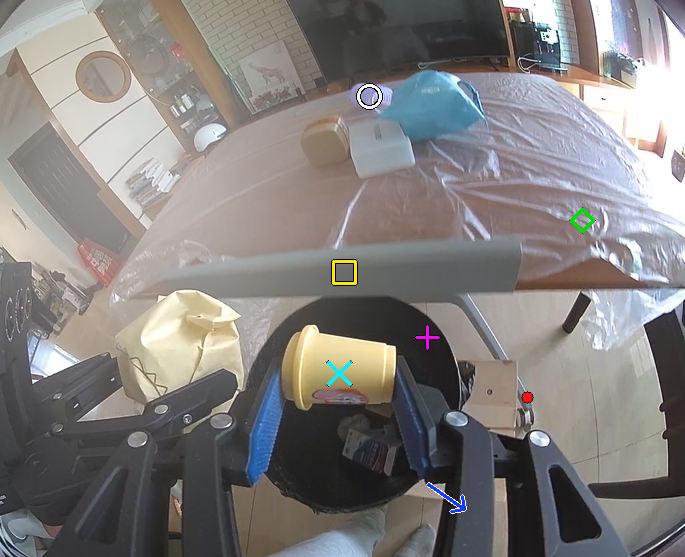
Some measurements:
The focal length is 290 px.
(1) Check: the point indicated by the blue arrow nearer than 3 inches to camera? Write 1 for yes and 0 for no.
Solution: 1
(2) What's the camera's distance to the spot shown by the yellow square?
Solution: 7.0 inches.
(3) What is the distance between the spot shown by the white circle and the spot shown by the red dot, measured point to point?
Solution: 32.4 inches.
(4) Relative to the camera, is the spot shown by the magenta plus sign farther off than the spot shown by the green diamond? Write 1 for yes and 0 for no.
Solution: 1
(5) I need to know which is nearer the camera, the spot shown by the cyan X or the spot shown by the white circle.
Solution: The spot shown by the cyan X.
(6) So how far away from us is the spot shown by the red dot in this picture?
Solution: 25.7 inches.
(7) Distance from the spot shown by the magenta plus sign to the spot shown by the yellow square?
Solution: 5.7 inches.
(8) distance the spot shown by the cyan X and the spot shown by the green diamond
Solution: 7.6 inches.
